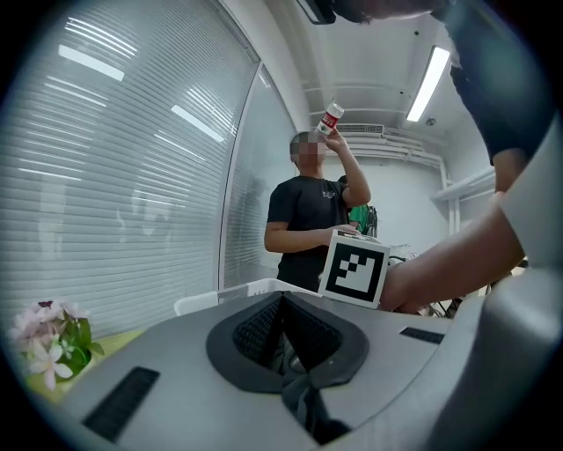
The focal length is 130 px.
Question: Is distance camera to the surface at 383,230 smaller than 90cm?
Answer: Nope

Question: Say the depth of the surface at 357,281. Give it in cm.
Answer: Depth: 11.2cm.

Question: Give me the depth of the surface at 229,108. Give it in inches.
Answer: I'd estimate 20.9in.

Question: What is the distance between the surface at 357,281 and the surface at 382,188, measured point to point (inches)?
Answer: Looks like 116.9in.

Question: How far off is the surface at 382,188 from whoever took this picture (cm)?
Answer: I'd say 221.9cm.

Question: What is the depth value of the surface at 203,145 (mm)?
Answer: Roughly 464mm.

